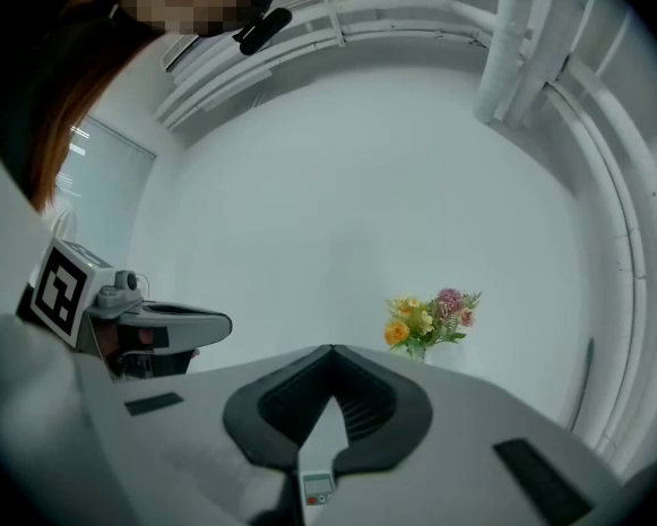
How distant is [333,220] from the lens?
719 millimetres

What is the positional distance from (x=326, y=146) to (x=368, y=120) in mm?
275

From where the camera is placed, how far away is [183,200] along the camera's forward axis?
1.172 meters

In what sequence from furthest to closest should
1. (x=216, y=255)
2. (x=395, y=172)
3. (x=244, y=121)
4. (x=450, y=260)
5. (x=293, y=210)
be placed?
(x=244, y=121)
(x=216, y=255)
(x=293, y=210)
(x=395, y=172)
(x=450, y=260)

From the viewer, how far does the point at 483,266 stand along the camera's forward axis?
502mm

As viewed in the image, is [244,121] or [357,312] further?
[244,121]

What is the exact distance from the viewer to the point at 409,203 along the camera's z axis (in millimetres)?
625

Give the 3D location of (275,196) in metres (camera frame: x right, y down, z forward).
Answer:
(-0.279, -0.346, 0.835)

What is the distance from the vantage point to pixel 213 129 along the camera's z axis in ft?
4.110

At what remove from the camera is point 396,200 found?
64.4cm

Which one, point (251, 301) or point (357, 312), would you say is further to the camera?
point (251, 301)

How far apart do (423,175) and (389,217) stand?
251 mm

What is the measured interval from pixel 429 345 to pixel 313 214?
2.152 feet

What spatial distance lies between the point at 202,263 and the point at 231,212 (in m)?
0.372

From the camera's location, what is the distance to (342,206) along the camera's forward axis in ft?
2.343

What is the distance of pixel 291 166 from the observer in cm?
83.4

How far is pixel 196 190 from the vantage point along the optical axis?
1121 mm

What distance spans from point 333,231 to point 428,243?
1.261 ft

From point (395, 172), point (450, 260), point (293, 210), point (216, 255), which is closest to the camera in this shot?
point (450, 260)

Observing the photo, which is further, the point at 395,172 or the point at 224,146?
the point at 224,146

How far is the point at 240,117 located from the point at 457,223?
5.883 feet

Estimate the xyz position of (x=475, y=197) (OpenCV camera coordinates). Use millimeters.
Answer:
(603, -268, 537)

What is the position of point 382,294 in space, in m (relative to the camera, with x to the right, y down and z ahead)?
(0.202, 0.120, 0.615)
